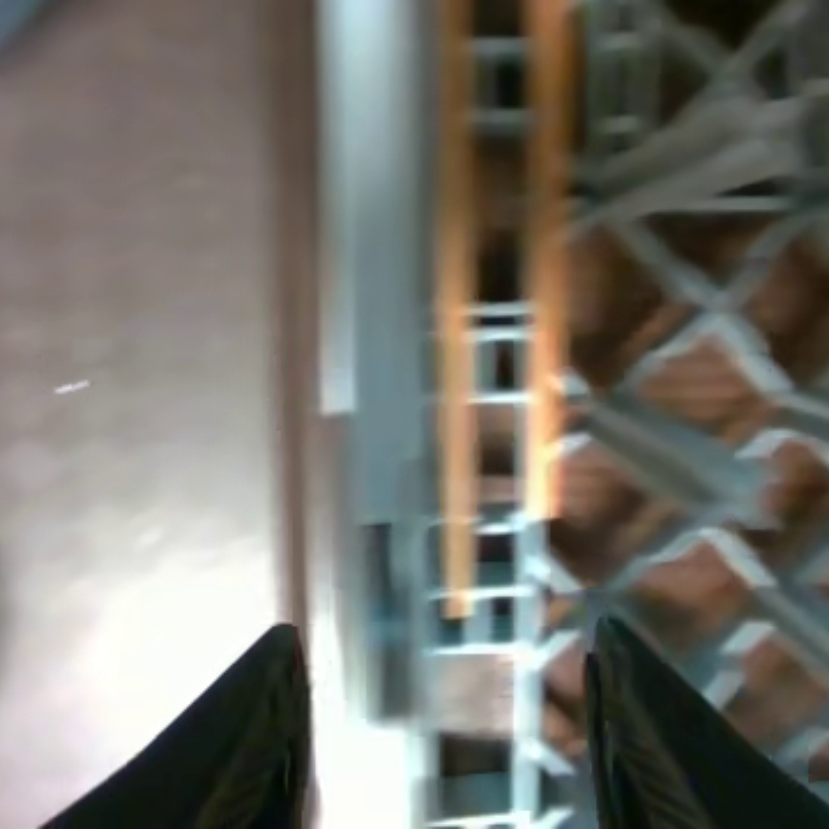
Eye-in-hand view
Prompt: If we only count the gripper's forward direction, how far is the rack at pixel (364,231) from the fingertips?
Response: about 2.7 cm

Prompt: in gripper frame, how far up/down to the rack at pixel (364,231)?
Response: up 5.2 cm

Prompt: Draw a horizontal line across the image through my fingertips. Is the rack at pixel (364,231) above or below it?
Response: above

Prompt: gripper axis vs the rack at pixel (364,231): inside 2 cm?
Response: no

